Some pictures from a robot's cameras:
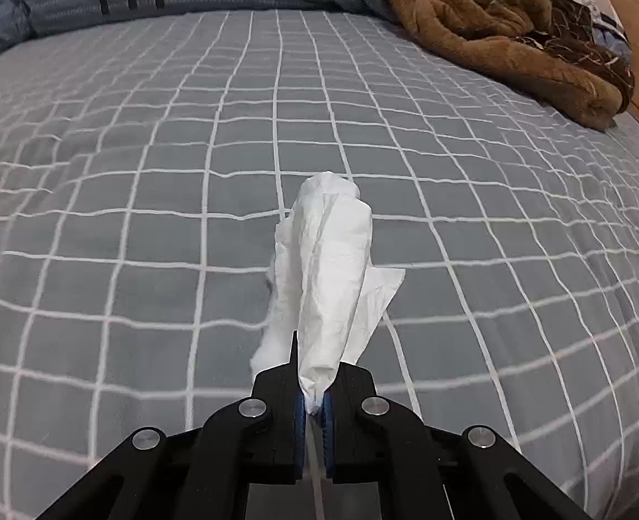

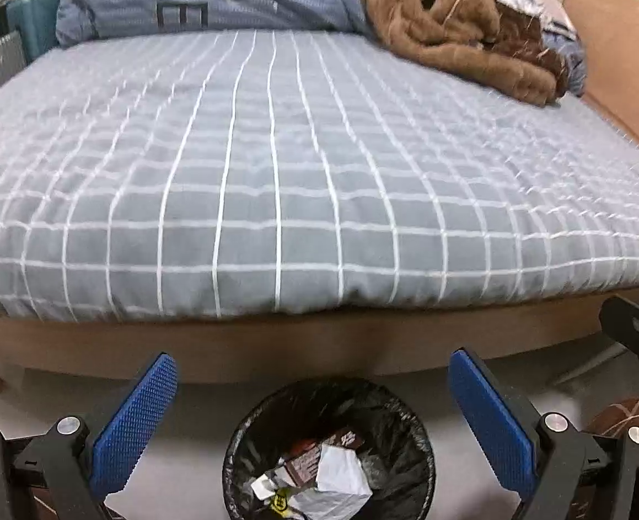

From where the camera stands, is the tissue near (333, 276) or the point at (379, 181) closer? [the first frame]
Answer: tissue near (333, 276)
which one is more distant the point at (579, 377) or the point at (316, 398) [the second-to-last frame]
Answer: point at (579, 377)
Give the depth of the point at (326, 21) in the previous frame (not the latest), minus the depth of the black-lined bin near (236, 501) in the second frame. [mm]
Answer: 216
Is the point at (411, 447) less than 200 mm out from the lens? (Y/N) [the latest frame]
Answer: N
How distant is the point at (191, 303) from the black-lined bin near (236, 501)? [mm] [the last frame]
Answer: 270
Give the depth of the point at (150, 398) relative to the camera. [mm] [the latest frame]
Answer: 89
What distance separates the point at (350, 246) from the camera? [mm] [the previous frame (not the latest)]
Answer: 108
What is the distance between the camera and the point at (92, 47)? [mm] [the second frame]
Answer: 673
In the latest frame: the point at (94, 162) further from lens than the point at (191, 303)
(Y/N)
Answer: Y
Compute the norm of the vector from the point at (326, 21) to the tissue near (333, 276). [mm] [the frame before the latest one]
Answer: 646
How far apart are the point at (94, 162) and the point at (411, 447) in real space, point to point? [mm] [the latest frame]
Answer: 536
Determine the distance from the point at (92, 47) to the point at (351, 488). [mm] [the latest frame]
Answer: 1223
